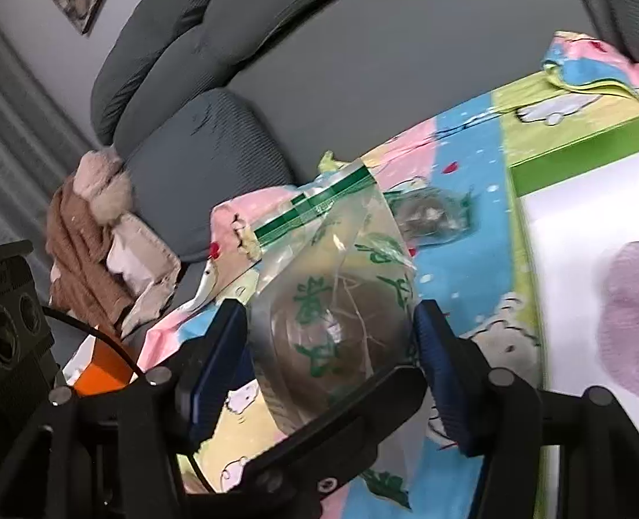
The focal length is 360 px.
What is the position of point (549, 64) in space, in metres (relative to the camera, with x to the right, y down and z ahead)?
(0.325, -0.263, 0.366)

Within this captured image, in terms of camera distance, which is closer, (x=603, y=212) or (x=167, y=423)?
(x=167, y=423)

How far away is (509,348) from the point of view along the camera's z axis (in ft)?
0.792

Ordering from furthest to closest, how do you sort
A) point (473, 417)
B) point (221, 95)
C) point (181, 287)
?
point (181, 287), point (221, 95), point (473, 417)

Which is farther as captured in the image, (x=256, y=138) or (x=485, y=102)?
(x=256, y=138)

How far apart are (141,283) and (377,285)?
973 millimetres

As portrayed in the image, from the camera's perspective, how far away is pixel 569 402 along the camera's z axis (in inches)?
2.62

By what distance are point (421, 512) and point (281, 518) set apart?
0.202m

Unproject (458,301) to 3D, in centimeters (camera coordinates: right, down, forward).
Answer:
(12.7, 4.1, 30.9)

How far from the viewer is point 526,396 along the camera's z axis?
0.069 meters

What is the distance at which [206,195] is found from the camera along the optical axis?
2.508ft

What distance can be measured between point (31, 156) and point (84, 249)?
36.95 inches

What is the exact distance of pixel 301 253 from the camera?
12.7 centimetres

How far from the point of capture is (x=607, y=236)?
22.6cm

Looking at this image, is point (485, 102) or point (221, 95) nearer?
point (485, 102)

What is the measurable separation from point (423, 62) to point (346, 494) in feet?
2.134

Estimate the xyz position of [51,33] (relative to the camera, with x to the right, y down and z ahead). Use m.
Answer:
(-1.255, -0.970, 1.031)

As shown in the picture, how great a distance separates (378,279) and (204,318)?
597 mm

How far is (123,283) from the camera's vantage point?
3.054 feet

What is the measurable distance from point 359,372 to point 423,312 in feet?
0.090

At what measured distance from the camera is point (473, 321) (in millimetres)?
284

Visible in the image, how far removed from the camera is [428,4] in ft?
1.573

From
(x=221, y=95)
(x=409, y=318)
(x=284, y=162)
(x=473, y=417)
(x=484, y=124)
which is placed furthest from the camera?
(x=284, y=162)
